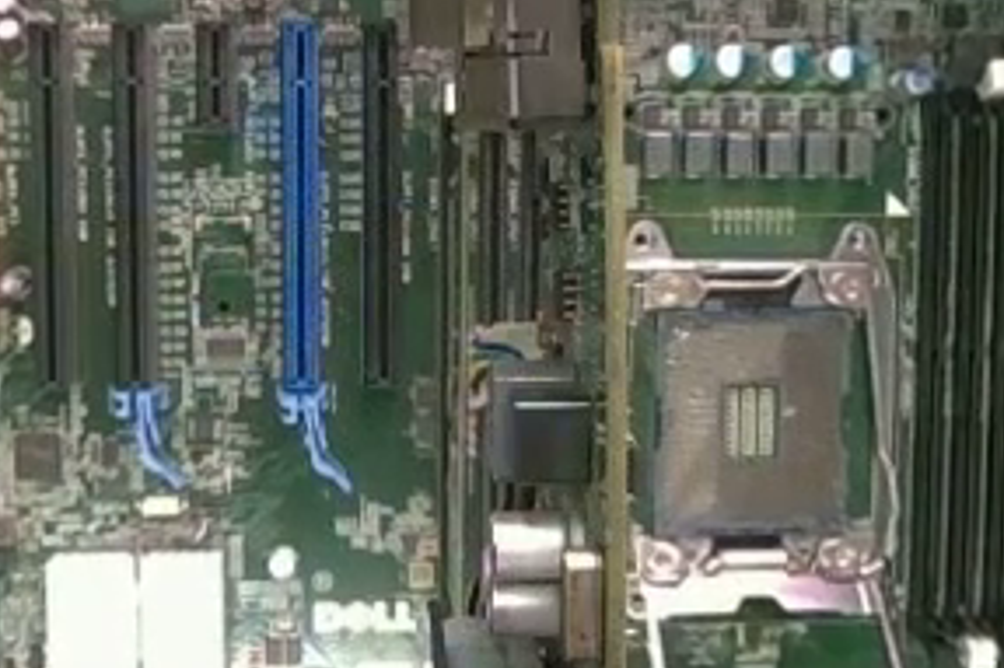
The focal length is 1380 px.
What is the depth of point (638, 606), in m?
0.353
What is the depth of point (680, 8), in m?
0.348
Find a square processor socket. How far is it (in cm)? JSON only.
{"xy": [753, 449], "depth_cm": 35.6}
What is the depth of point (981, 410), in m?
0.359
